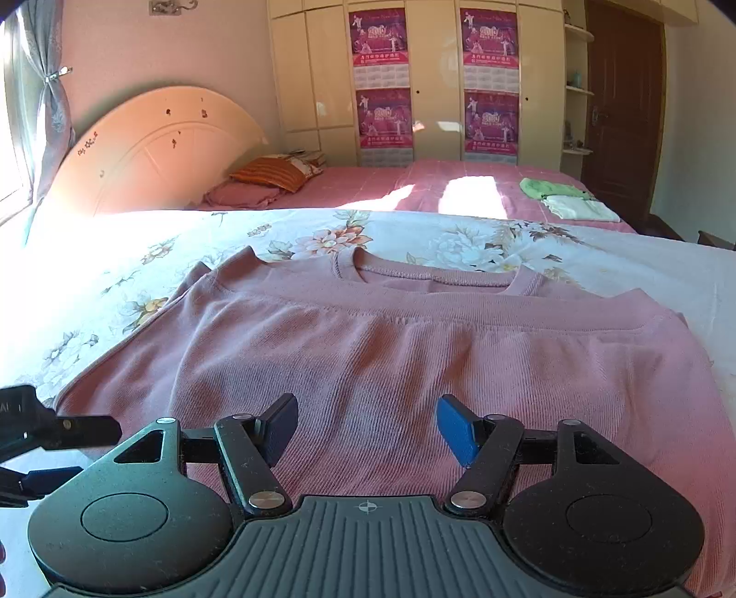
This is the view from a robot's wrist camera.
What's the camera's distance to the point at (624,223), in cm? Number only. 102.4
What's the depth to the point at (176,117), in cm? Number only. 124.7
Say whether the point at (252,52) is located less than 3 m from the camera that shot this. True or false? True
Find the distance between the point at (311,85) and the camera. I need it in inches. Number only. 81.4
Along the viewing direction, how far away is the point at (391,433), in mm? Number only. 190
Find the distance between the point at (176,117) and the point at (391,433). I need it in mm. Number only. 1740
